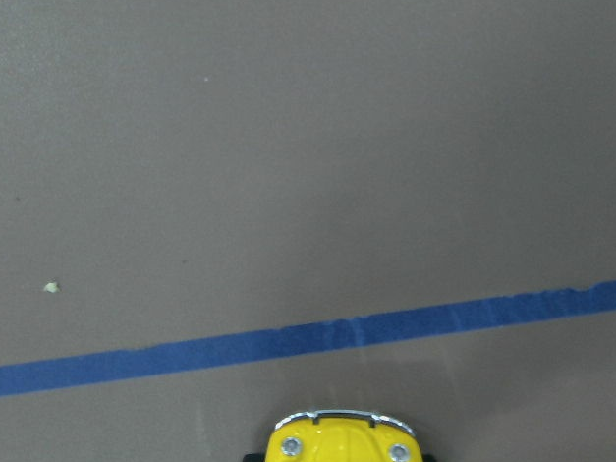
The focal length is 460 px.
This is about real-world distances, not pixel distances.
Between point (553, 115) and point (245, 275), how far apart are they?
0.403 ft

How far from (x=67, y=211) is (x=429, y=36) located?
0.464ft

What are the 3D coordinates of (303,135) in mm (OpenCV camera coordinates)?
(-2, -34, 160)

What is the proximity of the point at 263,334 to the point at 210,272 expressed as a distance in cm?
2.8

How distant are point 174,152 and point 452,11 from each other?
0.111 metres

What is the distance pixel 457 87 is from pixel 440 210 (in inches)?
1.74

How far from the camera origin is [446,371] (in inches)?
6.21

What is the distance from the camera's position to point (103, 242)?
0.517 feet

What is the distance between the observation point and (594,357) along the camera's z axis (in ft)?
0.521

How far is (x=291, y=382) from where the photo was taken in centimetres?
15.7

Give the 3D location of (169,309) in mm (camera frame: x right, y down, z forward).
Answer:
(-48, 27, 157)

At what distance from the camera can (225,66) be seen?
0.527 ft

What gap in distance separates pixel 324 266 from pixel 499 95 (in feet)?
0.285

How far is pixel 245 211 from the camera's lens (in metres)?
0.159

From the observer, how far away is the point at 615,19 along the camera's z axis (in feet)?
0.537

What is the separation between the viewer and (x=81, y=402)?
0.509ft

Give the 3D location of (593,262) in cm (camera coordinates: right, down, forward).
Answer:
(10.1, 1.1, 16.0)

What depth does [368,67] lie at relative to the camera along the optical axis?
6.36 inches
